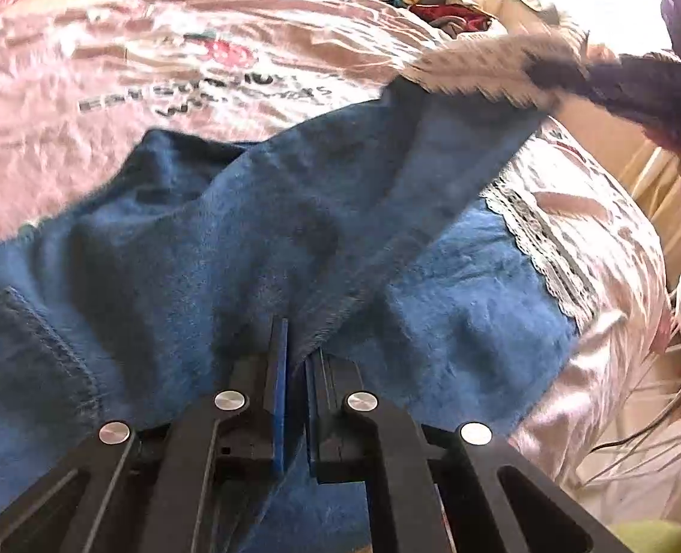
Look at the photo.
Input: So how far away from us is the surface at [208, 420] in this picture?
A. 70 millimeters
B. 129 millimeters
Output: A. 70 millimeters
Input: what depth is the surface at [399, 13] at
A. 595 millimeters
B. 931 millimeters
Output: A. 595 millimeters
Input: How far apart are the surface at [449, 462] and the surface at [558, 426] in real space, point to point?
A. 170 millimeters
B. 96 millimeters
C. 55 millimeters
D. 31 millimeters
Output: A. 170 millimeters
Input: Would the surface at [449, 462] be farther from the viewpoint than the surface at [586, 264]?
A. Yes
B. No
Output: B. No
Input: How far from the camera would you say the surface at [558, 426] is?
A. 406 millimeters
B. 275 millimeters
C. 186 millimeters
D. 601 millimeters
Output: C. 186 millimeters
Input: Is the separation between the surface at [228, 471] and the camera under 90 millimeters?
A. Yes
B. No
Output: A. Yes
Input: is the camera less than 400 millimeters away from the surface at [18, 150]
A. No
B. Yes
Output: B. Yes
